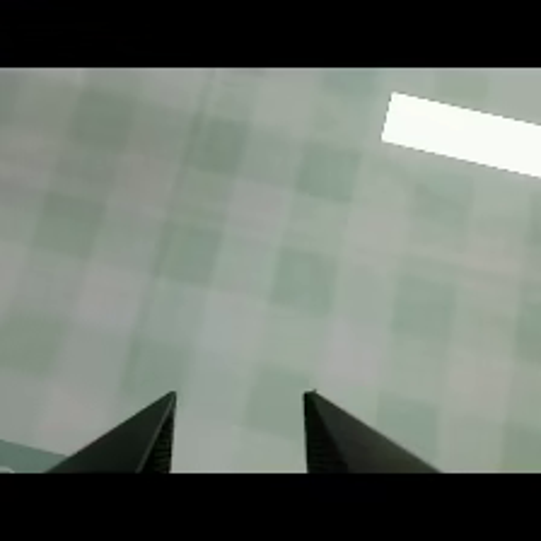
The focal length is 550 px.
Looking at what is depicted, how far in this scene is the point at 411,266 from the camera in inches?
14.75

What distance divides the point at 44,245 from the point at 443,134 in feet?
0.952

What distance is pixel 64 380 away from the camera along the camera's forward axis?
34.6cm

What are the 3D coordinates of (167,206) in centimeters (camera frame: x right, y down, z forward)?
(-4.6, -6.4, 37.7)

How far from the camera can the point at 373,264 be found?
1.225ft

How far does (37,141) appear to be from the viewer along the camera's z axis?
1.257ft

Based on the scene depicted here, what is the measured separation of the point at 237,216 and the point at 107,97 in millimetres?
128

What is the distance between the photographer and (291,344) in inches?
14.07

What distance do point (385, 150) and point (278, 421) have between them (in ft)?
0.672

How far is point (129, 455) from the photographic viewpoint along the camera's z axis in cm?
14.1

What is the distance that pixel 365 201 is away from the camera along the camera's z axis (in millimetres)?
384

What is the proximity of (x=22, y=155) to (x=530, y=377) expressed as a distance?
36.8 cm

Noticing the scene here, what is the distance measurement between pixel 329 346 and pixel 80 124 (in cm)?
23.0

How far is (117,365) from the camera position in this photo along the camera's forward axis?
350 millimetres

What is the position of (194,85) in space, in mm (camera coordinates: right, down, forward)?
(-29, -156, 401)

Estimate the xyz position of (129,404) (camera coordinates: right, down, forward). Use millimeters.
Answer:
(-66, 65, 344)

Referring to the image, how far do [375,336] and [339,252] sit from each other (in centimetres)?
6.2

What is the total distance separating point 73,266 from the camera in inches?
14.32
